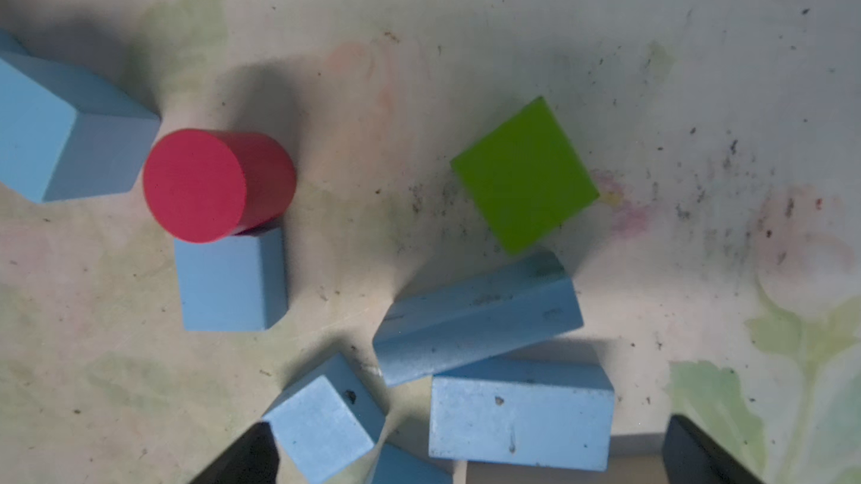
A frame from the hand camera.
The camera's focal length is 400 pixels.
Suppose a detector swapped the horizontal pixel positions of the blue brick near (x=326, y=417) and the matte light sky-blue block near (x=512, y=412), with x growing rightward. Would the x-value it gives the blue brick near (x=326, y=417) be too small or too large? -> too large
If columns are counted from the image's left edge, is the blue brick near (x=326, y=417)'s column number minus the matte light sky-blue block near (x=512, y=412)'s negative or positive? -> negative
